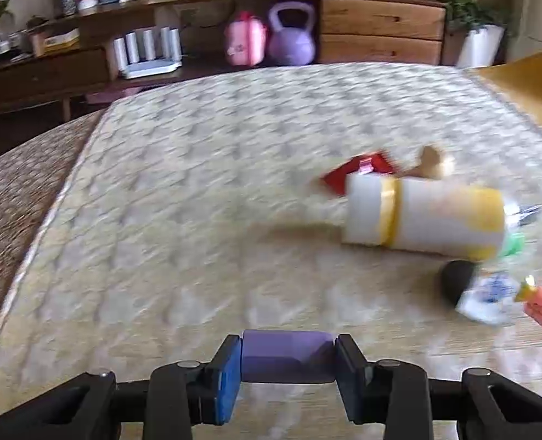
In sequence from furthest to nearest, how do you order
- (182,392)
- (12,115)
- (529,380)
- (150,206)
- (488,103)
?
(12,115), (488,103), (150,206), (529,380), (182,392)

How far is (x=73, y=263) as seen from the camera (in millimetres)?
255

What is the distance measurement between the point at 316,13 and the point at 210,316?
1.494 m

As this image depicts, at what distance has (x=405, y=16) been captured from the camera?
139.8cm

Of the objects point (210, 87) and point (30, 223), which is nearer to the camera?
point (30, 223)

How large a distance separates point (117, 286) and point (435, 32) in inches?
63.53

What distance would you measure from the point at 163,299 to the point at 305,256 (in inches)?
3.55

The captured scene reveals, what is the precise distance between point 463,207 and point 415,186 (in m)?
0.032

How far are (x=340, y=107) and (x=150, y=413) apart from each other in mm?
410

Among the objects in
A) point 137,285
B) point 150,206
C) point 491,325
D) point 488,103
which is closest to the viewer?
point 491,325

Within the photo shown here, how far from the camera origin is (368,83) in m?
0.503

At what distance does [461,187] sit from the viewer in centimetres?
23.4

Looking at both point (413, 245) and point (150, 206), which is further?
point (150, 206)

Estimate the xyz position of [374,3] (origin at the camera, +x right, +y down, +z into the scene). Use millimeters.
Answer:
(384, -833, 1374)

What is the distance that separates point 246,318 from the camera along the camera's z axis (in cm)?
21.8

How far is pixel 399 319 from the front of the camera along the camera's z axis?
213 mm

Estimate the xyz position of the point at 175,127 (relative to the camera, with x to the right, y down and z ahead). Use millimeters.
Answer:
(-98, -96, 410)

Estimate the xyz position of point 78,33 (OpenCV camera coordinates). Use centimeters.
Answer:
(-81.6, -79.9, 147.3)

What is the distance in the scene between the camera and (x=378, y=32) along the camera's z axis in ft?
4.730

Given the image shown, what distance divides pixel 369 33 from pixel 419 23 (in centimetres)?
20.9

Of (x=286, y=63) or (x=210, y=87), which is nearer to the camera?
(x=210, y=87)

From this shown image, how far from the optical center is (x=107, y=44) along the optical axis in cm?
144.9

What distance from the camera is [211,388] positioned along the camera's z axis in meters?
0.099
